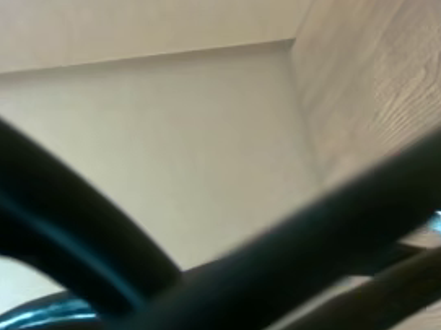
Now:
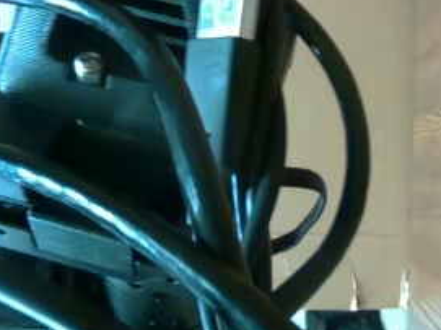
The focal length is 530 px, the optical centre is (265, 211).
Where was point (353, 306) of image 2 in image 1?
out of view
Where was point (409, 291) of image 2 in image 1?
out of view
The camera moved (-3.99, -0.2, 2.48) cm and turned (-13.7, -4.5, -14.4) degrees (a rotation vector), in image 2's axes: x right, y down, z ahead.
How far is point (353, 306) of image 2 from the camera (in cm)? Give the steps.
In image 1: out of view, so can't triangulate
Estimated depth ~ 100.4 cm
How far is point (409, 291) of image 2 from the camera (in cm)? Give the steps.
In image 1: out of view, so can't triangulate
Estimated depth ~ 100.1 cm
